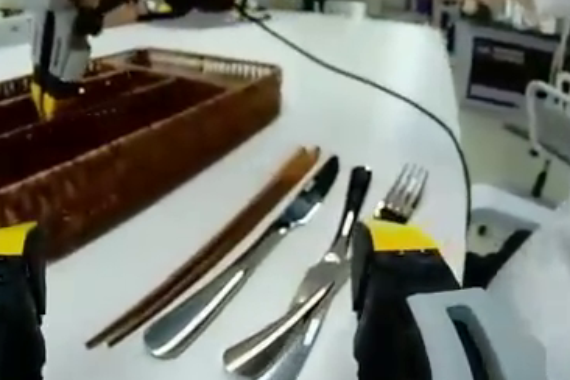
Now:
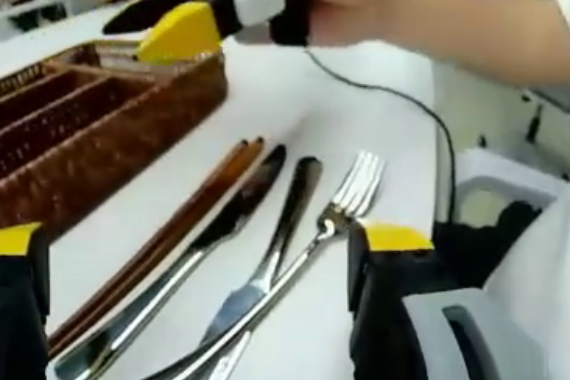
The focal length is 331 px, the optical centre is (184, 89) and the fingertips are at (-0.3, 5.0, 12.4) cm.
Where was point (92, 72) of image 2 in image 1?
[156, 73]
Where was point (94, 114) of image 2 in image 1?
[166, 108]
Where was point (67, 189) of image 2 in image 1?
[144, 170]
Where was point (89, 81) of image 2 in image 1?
[155, 80]
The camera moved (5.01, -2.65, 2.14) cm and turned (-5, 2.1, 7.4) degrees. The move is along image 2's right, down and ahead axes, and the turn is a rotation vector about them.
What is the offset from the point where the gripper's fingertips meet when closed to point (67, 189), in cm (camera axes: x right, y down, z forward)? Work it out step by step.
In image 1: (144, 170)
Lens distortion: too large to triangulate
Depth by eye: about 20.1 cm
Right of the camera: about -7.7 cm
Down from the camera: about 6.6 cm
From the fingertips = (right, down, depth) - fingertips = (-7.7, 6.6, 20.1) - (-0.3, 5.0, 12.4) = (-7.4, 1.6, 7.7) cm
Between the fingers? no
